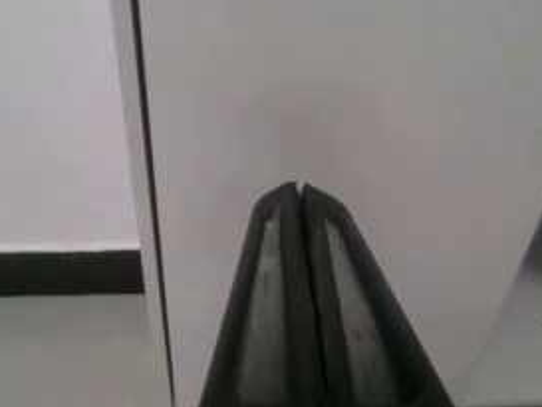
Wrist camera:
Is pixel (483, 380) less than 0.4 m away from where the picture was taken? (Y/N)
N
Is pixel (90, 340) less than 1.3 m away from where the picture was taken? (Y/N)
Y
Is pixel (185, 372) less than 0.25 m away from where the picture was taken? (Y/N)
N
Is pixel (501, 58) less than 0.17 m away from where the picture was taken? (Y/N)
N
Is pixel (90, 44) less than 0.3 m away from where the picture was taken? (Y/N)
N
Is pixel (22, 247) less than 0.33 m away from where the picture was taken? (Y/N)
N
